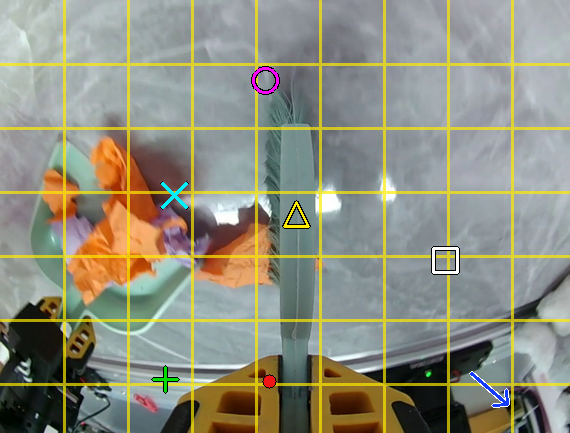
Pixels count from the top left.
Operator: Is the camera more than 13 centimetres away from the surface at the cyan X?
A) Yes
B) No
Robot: A) Yes
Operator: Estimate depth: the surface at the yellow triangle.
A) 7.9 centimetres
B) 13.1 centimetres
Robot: A) 7.9 centimetres
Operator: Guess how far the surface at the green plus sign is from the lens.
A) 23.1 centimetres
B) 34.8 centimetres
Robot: B) 34.8 centimetres
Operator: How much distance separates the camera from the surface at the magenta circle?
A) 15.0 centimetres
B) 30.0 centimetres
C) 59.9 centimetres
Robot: A) 15.0 centimetres
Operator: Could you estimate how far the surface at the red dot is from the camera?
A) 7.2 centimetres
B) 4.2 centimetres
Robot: A) 7.2 centimetres
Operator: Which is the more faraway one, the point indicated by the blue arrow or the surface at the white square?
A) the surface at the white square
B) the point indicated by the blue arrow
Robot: B) the point indicated by the blue arrow
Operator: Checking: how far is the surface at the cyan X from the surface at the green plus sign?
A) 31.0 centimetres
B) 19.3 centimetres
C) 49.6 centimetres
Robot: A) 31.0 centimetres
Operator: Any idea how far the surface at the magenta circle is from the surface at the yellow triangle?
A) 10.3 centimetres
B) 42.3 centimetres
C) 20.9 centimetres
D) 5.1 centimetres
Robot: A) 10.3 centimetres
